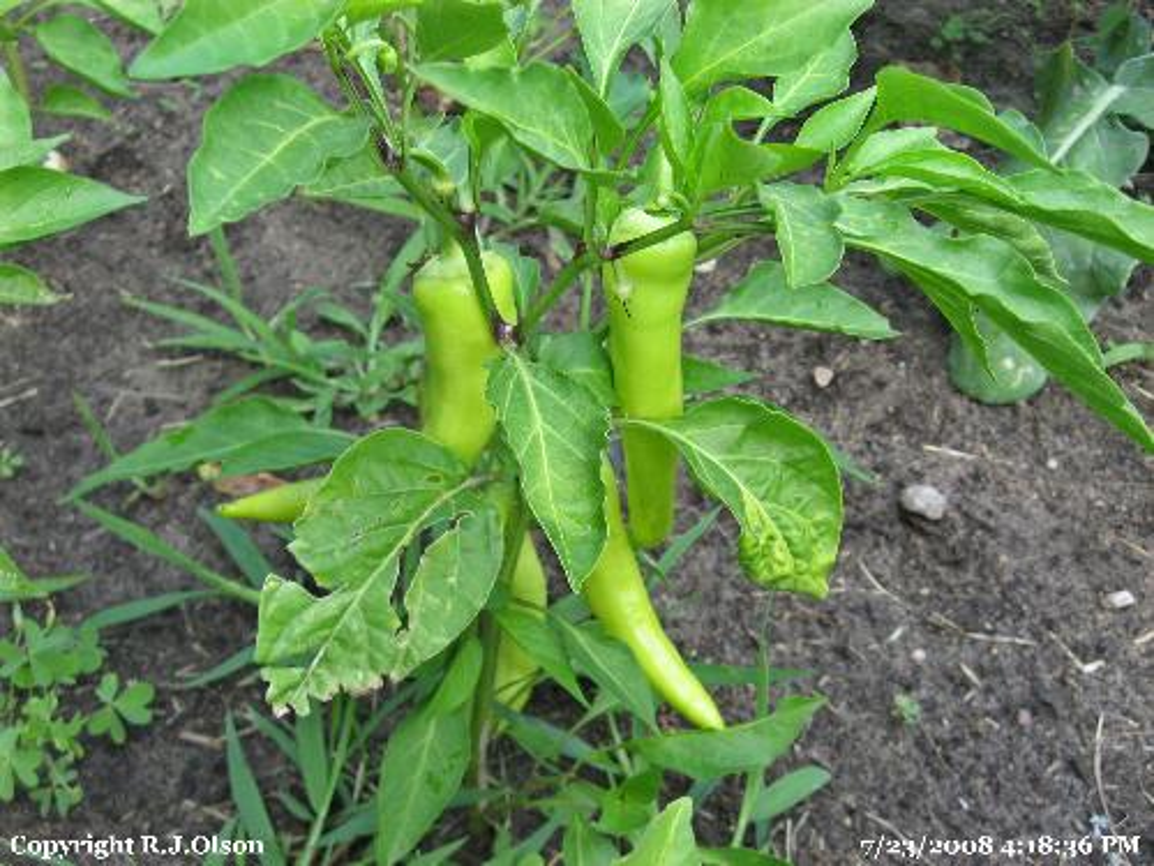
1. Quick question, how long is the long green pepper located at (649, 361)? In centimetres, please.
12.8
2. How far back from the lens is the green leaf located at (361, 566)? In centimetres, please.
71.8
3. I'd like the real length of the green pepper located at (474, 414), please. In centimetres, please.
17.9
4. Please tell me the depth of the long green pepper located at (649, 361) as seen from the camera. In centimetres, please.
74.5
